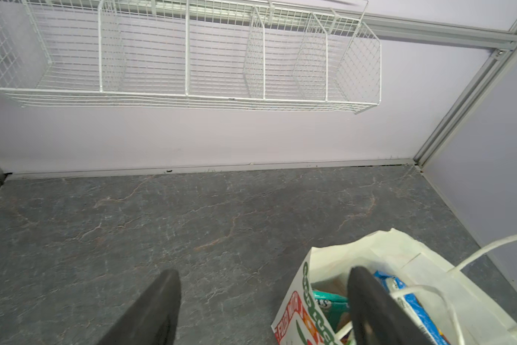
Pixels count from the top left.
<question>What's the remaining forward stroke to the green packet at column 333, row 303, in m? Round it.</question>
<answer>0.14</answer>
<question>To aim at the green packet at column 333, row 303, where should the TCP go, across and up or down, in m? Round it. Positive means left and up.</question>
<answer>(-0.10, -0.24)</answer>
